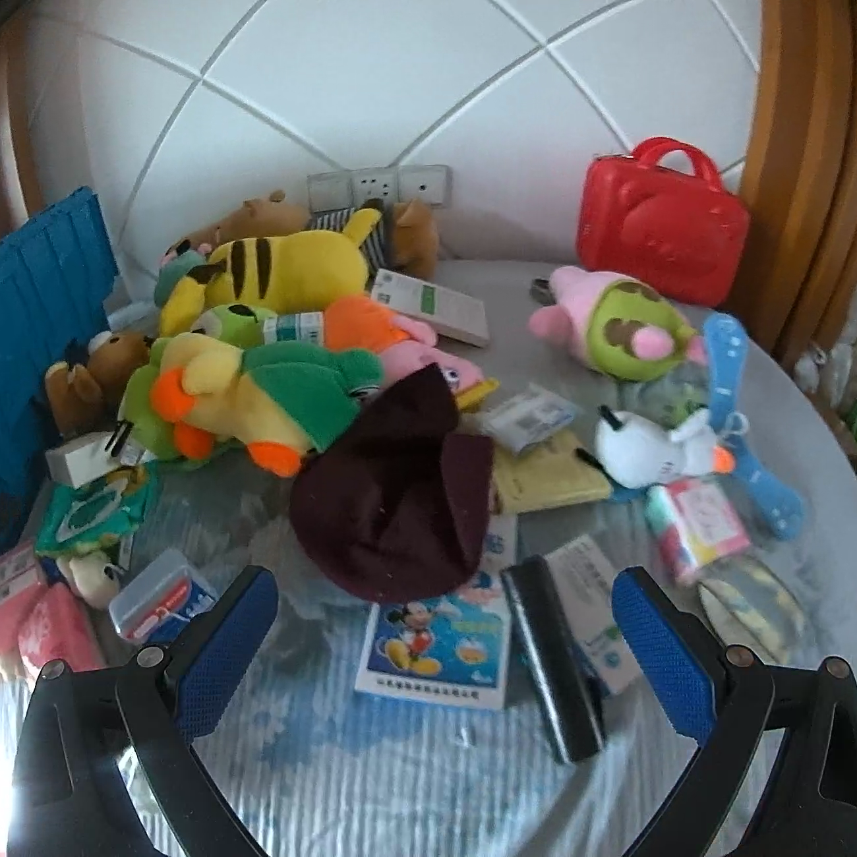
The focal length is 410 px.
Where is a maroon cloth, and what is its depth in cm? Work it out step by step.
Pixel: (401, 488)
Endpoints: (316, 564), (489, 439)
Size in the image = √((489 - 316)² + (564 - 439)²) = 213 px
Actual size ≈ 16.0 cm
Depth = focal length · actual size / size in the image = 410 · 16.0 / 213 = 30.8 cm
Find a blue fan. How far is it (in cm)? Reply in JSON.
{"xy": [727, 368], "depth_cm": 35.0}
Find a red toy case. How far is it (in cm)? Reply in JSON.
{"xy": [658, 225], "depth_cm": 51.0}
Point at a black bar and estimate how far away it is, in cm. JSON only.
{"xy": [553, 666], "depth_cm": 22.8}
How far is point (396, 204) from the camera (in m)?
0.548
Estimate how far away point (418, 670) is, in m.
0.241
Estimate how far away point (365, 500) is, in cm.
29.8
